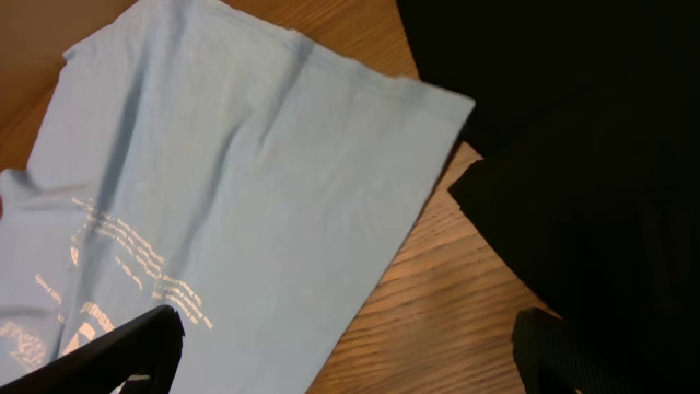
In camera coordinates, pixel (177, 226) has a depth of 34.4 centimeters.
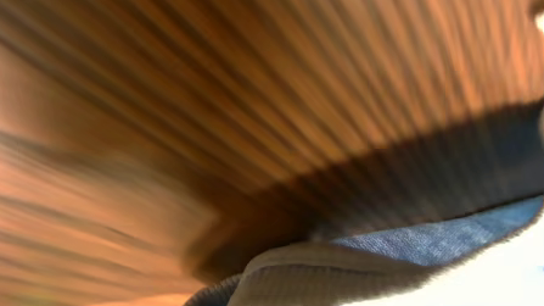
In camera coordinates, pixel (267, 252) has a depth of 8.5 centimeters.
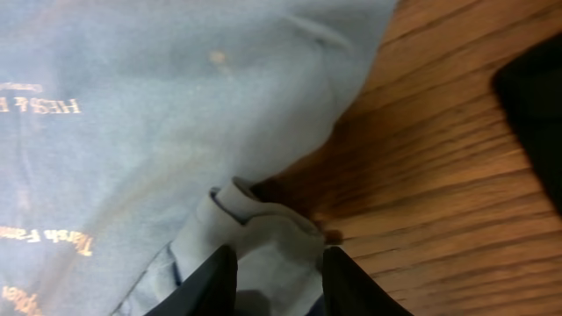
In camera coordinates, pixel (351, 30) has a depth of 10.0 centimeters.
